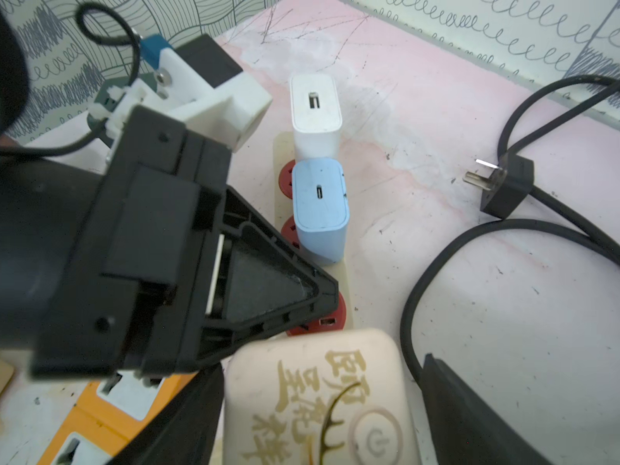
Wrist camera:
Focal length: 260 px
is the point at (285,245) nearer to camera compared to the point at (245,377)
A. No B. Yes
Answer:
A
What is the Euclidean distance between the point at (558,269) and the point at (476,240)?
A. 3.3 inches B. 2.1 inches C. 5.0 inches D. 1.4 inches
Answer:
B
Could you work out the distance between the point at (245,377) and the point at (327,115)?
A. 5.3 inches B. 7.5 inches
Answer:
A
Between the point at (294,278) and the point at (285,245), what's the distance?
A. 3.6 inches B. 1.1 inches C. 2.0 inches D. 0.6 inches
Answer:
D
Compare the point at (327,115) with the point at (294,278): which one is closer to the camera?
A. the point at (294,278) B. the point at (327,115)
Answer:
A
